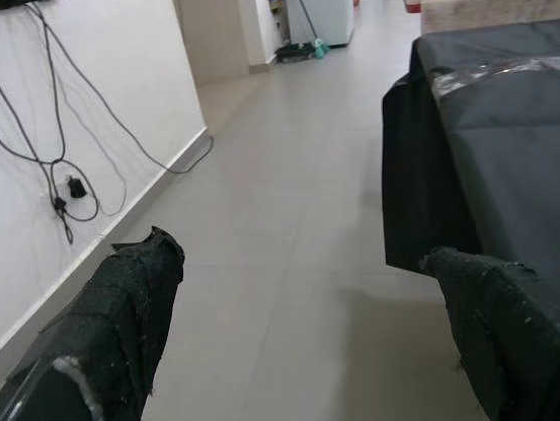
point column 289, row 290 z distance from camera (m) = 1.143
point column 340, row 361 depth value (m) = 0.935
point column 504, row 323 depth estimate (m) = 0.075
